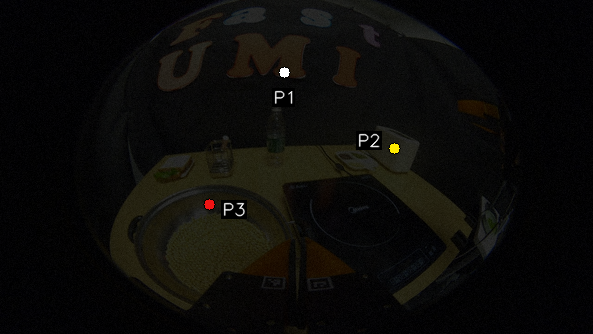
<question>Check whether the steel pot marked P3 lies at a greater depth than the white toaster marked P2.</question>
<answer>nope</answer>
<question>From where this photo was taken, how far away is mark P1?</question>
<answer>543 mm</answer>
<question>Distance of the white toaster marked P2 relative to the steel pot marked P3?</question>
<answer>602 mm</answer>
